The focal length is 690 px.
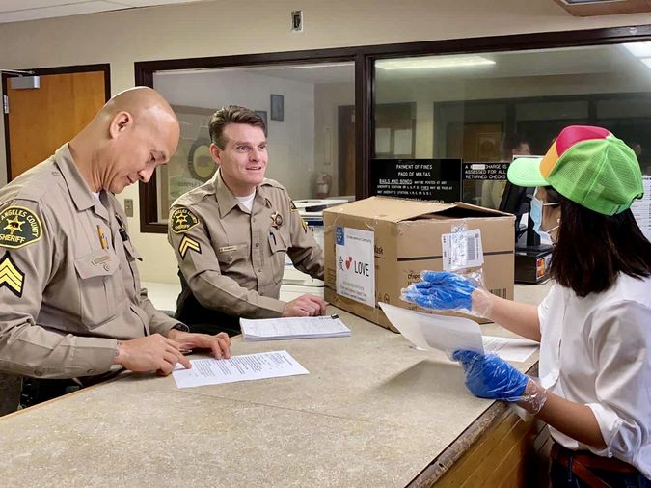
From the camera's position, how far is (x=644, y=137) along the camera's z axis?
321 cm

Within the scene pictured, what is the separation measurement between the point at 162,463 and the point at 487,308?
1.11 m

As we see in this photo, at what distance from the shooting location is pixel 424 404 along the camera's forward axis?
4.96 ft

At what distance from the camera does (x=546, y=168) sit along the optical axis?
1495mm

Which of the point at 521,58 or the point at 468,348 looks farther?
the point at 521,58

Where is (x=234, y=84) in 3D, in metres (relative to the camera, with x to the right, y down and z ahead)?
(-0.57, -1.01, 4.37)

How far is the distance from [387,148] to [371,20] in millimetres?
700

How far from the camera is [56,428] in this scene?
141cm

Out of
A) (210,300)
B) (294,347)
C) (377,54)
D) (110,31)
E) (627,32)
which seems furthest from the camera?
(110,31)

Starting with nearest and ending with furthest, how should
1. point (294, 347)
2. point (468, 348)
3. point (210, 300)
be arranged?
point (468, 348), point (294, 347), point (210, 300)

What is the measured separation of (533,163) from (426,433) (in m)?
1.04

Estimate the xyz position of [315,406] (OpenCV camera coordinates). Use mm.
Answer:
(-21, 357, 1510)

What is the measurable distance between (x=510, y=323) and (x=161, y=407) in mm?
1023

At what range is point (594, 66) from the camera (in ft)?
10.9

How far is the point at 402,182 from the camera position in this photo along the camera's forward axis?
12.5 feet

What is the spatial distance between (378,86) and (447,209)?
1895mm

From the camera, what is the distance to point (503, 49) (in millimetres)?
3449

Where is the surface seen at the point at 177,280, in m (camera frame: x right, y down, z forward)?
(-0.96, 0.24, 4.53)

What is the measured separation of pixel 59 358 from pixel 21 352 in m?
0.08

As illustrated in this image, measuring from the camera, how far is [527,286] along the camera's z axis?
9.49ft

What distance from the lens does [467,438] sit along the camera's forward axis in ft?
4.37

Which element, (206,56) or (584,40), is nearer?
(584,40)

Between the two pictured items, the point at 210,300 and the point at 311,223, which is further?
the point at 311,223
